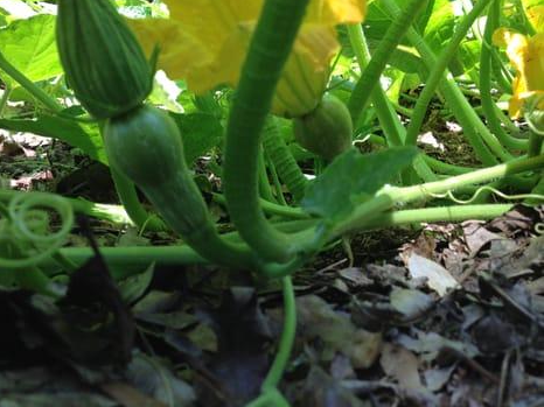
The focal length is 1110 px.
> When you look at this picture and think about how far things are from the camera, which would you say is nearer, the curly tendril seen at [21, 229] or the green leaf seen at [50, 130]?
The curly tendril.
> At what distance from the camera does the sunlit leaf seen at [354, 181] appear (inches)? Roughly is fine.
21 inches.
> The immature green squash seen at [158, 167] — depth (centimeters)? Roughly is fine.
54 centimeters.
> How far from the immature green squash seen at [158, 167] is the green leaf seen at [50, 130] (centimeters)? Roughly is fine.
26 centimeters.
